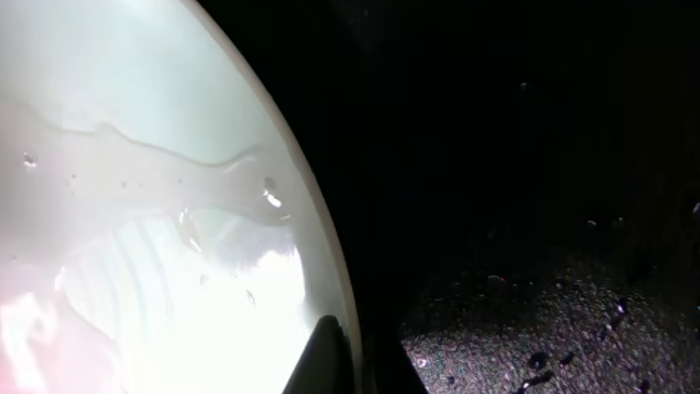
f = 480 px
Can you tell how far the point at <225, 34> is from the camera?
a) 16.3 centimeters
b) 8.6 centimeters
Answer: b)
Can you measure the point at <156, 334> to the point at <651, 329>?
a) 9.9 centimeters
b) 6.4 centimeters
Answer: a)
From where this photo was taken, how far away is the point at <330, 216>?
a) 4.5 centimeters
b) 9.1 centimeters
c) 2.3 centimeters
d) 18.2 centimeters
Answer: b)
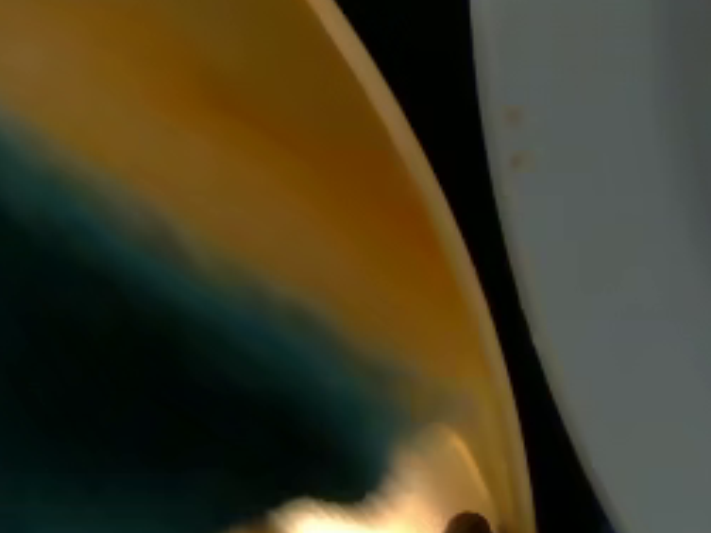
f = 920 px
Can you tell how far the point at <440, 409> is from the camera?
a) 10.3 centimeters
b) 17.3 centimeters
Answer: a)
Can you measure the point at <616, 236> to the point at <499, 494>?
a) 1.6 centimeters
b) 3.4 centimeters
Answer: b)
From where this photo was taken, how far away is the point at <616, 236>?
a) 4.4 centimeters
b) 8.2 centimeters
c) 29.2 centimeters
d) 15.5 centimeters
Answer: b)
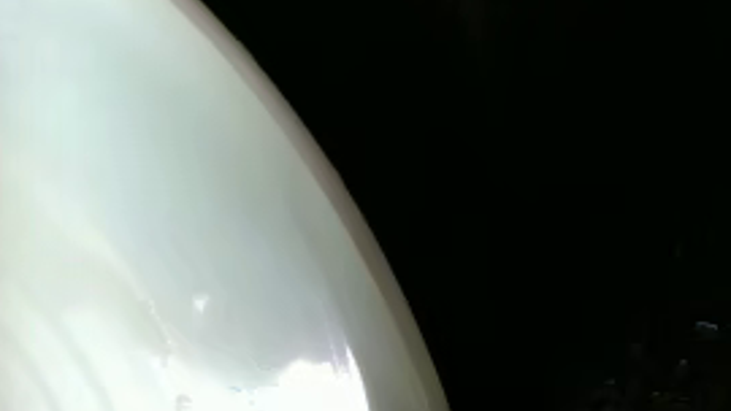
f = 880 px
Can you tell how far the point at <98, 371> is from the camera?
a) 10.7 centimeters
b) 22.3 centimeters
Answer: a)
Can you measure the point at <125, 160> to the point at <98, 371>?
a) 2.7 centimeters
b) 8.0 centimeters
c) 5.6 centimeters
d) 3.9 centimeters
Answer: a)
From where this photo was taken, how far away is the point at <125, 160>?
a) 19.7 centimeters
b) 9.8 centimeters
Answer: b)
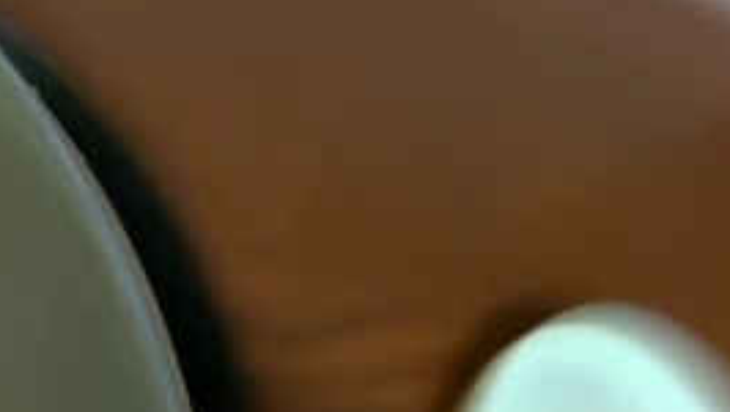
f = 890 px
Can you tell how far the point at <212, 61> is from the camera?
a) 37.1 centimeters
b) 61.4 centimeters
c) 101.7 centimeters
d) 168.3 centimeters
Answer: a)
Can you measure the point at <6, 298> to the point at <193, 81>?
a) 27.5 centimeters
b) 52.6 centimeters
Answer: a)
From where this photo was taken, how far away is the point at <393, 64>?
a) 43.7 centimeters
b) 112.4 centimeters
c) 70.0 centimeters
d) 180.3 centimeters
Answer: a)
